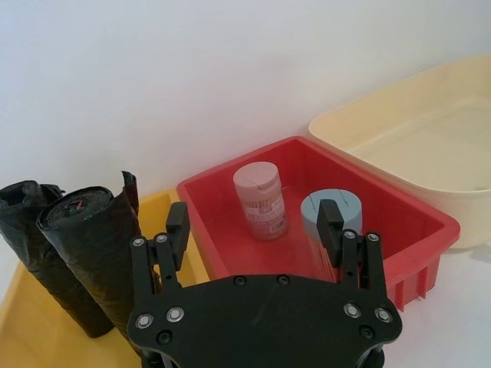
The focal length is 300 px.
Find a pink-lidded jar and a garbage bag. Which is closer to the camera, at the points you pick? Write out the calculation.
Pink-lidded jar: pixel (259, 195), depth ≈ 33.2 cm
Garbage bag: pixel (31, 238), depth ≈ 23.4 cm
Comparison: 23.4 < 33.2
Closer to the camera: garbage bag
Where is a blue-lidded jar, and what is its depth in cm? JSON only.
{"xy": [307, 221], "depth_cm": 26.3}
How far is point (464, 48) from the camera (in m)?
0.56
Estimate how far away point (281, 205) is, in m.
0.35
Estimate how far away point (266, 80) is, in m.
0.41
